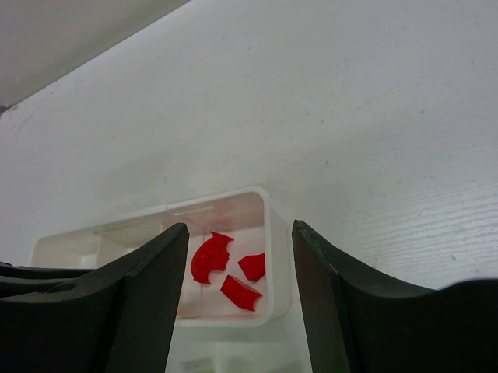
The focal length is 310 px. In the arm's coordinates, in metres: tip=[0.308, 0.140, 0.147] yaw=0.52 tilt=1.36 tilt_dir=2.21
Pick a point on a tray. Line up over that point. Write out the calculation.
Tray: pixel (276, 257)
Spot straight below the gripper: (319, 272)
Gap right in the picture ≈ -0.017 m
Gap up in the picture ≈ 0.005 m
Picture right, in the arm's axes = (cos(yaw), sin(yaw)) = (cos(0.52), sin(0.52)) = (0.868, 0.497)
Picture up, in the arm's axes = (-sin(yaw), cos(yaw)) = (-0.497, 0.868)
Move = gap right × picture right + gap up × picture up = -0.017 × (0.868, 0.497) + 0.005 × (-0.497, 0.868) = (-0.017, -0.004) m
Target = tip + move = (0.308, 0.140) + (-0.017, -0.004) = (0.291, 0.136) m
Length of the move = √((-0.017)² + (-0.004)²) = 0.017 m
Already lined up (within 0.02 m)? 0.017 < 0.02, so yes
